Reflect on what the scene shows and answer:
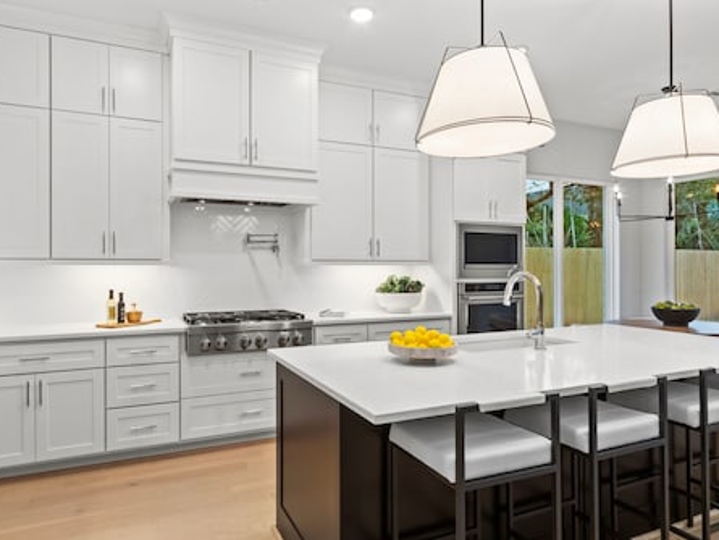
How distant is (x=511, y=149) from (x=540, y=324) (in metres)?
0.87

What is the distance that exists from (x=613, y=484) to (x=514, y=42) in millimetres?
3006

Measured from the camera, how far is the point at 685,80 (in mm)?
4561

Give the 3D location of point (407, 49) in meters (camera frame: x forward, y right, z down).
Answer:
(3.88, 0.36, -1.64)

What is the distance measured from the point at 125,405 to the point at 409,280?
2.38 m

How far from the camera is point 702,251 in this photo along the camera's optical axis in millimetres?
5883

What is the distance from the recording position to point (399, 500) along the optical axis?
186cm

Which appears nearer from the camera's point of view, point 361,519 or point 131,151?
point 361,519

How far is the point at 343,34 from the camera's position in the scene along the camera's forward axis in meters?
3.66

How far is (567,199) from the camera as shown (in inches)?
232

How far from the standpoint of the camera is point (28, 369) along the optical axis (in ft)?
10.2

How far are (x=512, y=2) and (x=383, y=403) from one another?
273 cm

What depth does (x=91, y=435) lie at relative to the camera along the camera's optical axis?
128 inches

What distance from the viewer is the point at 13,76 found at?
3.25 metres

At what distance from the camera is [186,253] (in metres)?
4.03

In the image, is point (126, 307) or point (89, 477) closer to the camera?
point (89, 477)

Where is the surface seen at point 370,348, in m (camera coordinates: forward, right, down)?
(2.51, 0.05, 0.38)

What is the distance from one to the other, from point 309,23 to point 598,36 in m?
2.02

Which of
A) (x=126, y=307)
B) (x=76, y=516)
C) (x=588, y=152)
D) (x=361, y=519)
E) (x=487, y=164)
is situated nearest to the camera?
(x=361, y=519)

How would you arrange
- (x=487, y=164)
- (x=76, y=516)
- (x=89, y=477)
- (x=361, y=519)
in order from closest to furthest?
(x=361, y=519), (x=76, y=516), (x=89, y=477), (x=487, y=164)

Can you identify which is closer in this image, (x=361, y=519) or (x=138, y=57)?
(x=361, y=519)

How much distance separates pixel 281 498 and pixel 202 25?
2984 mm

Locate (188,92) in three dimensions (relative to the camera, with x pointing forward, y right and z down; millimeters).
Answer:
(3523, -1168, -1206)
